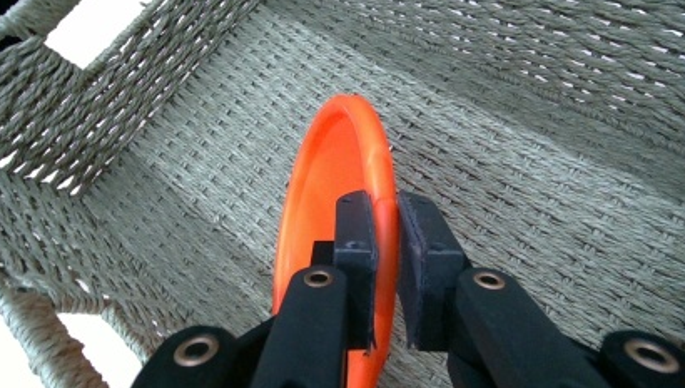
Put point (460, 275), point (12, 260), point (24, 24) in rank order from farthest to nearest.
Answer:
point (24, 24) → point (12, 260) → point (460, 275)

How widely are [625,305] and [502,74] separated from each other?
0.503 ft

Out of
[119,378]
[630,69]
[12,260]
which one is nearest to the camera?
[12,260]

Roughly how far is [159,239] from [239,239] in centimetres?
6.4

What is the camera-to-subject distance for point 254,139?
0.897 feet

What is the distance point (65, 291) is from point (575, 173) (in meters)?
0.273

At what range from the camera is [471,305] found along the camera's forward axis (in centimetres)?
6.2

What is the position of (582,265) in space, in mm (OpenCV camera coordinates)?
(130, 39, 195)

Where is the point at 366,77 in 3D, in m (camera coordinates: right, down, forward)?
(0.018, -0.086, 0.268)

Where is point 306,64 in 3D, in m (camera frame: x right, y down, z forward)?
(-0.028, -0.102, 0.285)

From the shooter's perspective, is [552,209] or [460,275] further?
[552,209]

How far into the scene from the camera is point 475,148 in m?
0.231

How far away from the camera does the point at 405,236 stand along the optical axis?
0.087 meters

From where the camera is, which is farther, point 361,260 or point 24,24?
point 24,24

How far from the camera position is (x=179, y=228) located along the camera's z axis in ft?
0.863

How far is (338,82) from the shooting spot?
27.3 cm

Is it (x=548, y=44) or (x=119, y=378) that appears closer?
(x=548, y=44)

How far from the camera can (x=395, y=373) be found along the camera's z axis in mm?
200

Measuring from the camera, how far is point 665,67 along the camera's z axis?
0.558ft

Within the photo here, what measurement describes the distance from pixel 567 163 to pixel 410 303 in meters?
0.184

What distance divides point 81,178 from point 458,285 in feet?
1.016

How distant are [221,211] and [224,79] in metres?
0.114

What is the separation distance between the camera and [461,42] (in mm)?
238
